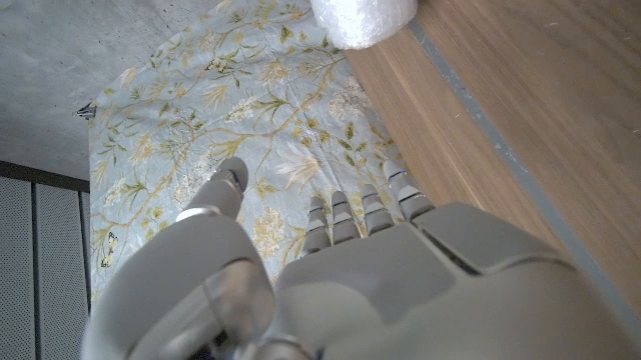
Tell me the distance between the surface at column 566, row 121 and the surface at column 51, row 29. Report lengths in centimeters. Reply in plain English.
They're about 131.2cm apart.
What's the camera depth reading for the surface at column 51, row 29? Report lengths in centimeters. Reply in plain English.
Maybe 75.6cm.
How far back from the lens is the surface at column 344, row 161? Report lengths in centimeters. Reply in plain English.
Maybe 50.5cm.
In this photo, does the surface at column 131, row 143 lie less than 200cm from the point the shot was taken from?
Yes.
How far away from the viewer does the surface at column 65, row 128 sit? Report lengths in centimeters. Reply in plain English.
105.4cm from the camera.
How far back from the lens is the surface at column 566, row 121? Report lengths in centimeters. Reply in plain English.
Somewhere near 17.4cm.
How far into the scene is the surface at column 545, row 222, counting from the camera? Report lengths in centimeters. Reply in plain English.
Close to 22.9cm.
